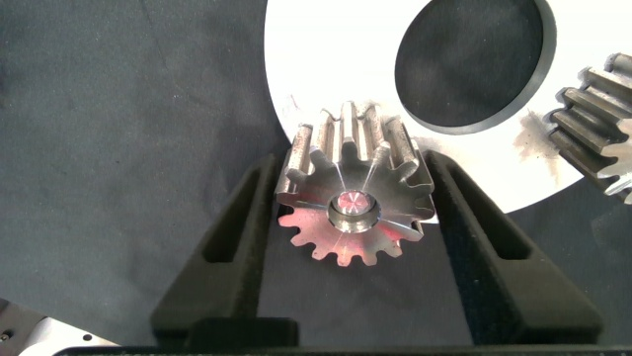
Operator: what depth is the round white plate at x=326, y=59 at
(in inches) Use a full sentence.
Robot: The range from the camera to the round white plate at x=326, y=59 is 4.3 inches.
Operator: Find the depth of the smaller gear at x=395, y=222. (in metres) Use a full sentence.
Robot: The range from the camera to the smaller gear at x=395, y=222 is 0.102 metres.
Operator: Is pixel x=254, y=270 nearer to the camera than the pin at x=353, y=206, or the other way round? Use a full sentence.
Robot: In the depth comparison of the pin at x=353, y=206 and pixel x=254, y=270, the closer one is pixel x=254, y=270.
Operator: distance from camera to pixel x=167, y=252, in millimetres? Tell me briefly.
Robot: Looking through the camera, pixel x=167, y=252 is about 176 millimetres away.
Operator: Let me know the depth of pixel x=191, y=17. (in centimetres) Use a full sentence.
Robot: Relative to the camera, pixel x=191, y=17 sits at a depth of 10.9 centimetres.
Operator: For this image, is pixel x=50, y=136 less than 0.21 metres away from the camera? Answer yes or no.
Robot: Yes
